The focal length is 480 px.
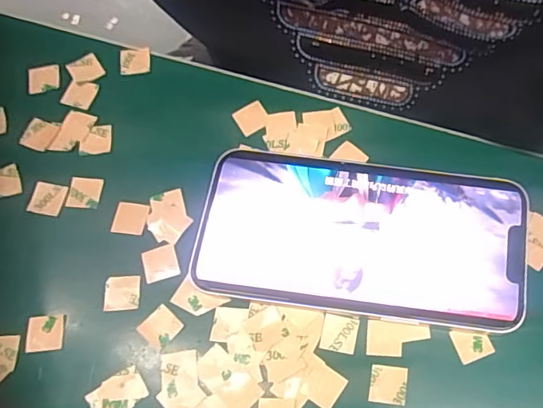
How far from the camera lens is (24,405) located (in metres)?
0.22

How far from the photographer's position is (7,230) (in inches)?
9.89

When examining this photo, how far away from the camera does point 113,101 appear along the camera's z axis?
27.2 centimetres

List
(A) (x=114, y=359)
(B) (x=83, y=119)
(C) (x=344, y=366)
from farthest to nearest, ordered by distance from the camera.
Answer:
(B) (x=83, y=119)
(A) (x=114, y=359)
(C) (x=344, y=366)

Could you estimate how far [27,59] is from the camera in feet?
0.94

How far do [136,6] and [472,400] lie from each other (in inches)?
52.09

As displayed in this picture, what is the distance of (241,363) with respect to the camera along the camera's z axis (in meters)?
0.21

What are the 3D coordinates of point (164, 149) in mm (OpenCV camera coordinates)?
(-50, -26, 254)

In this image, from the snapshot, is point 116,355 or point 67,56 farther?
point 67,56

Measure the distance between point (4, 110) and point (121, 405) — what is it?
162 mm

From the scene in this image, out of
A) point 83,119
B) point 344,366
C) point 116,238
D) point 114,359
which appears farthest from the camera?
point 83,119

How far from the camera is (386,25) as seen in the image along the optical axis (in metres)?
0.23

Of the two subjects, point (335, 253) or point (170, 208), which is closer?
point (335, 253)

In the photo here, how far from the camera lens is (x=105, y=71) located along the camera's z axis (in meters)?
0.28

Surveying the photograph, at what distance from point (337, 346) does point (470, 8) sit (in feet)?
0.49

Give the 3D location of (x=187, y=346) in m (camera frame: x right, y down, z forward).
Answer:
(-0.034, 0.062, 0.214)

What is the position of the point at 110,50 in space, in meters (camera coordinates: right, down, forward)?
(-0.081, -0.080, 0.283)

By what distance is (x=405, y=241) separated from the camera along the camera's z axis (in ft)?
0.68

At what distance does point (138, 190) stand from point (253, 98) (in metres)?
0.07

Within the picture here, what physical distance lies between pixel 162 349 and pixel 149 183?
0.08m

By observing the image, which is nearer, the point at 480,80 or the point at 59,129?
the point at 480,80

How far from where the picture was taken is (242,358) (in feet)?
0.68

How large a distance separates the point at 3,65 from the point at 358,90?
184mm
